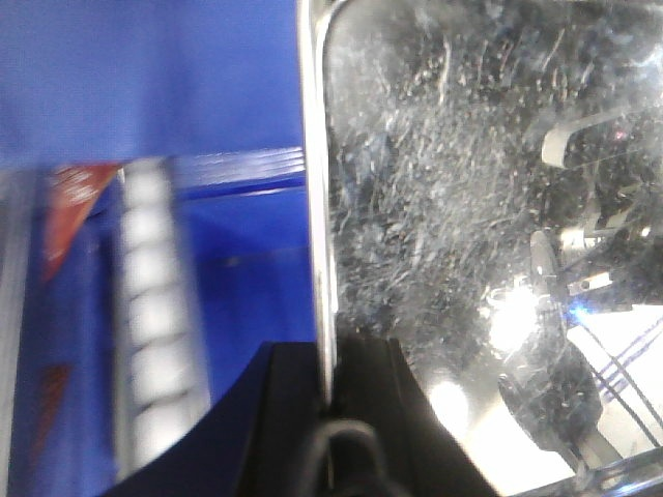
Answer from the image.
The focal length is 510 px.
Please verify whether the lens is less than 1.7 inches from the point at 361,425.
no
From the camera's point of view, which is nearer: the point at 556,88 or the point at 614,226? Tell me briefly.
the point at 556,88
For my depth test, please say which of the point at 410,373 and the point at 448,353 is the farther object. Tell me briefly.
The point at 448,353 is the farther one.
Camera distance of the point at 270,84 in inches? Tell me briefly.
Somewhere near 13.1 inches.
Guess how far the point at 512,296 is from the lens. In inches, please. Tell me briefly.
Estimated at 6.3 inches.
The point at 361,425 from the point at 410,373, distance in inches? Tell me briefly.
Just about 0.7 inches.
